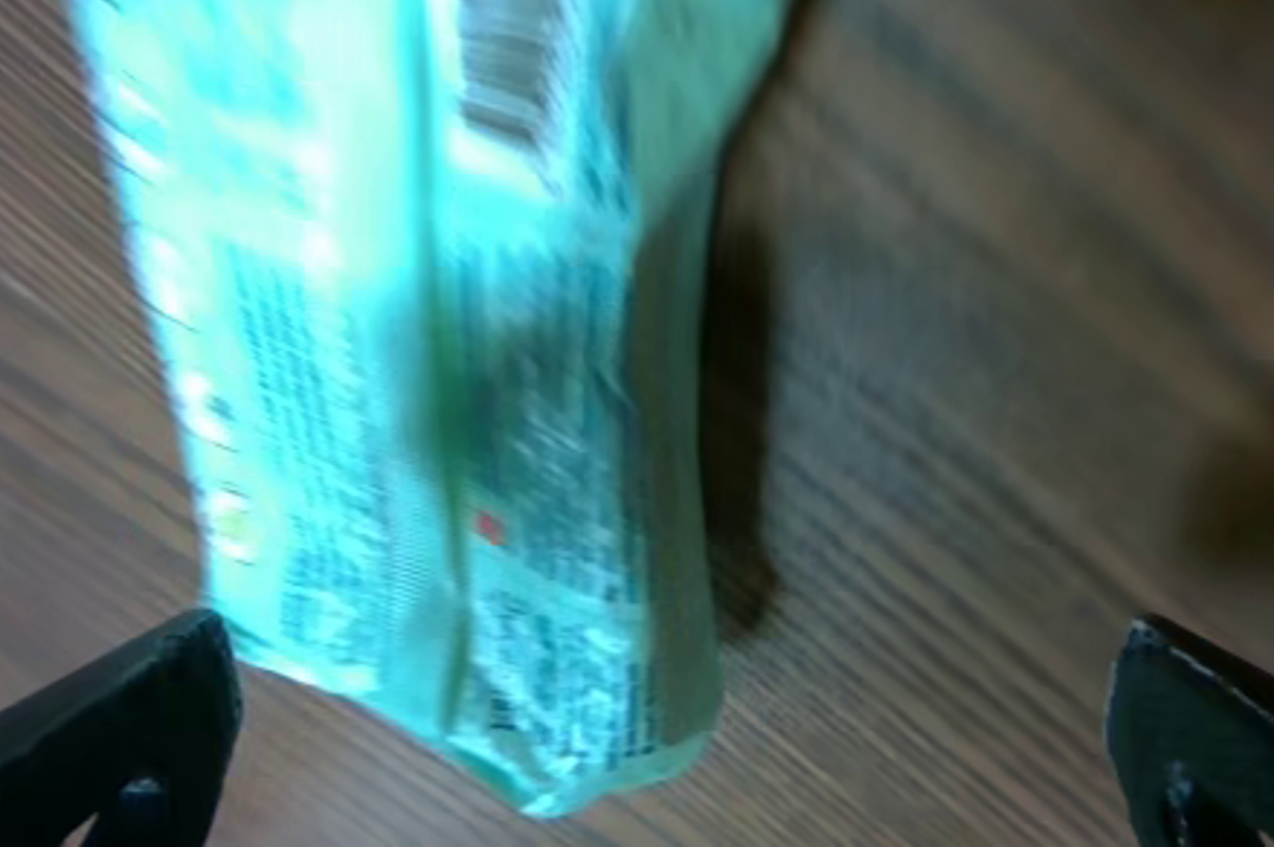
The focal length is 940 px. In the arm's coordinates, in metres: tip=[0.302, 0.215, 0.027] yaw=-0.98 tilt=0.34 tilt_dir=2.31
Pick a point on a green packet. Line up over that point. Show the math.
Green packet: at (428, 4)
Where the gripper would land: (749, 488)
Error right in the image ≈ -0.024 m
Error up in the image ≈ 0.061 m
Image right, in the arm's axes = (cos(yaw), sin(yaw)) = (cos(-0.98), sin(-0.98)) = (0.557, -0.830)
Image up, in the arm's axes = (-sin(yaw), cos(yaw)) = (0.830, 0.557)
Move = error right × image right + error up × image up = -0.024 × (0.557, -0.830) + 0.061 × (0.830, 0.557) = (0.037, 0.054) m
Target = tip + move = (0.302, 0.215) + (0.037, 0.054) = (0.339, 0.269) m
Length of the move = √(0.037² + 0.054²) = 0.065 m
Already lined up (within 0.02 m)? 0.065 ≥ 0.02, so no
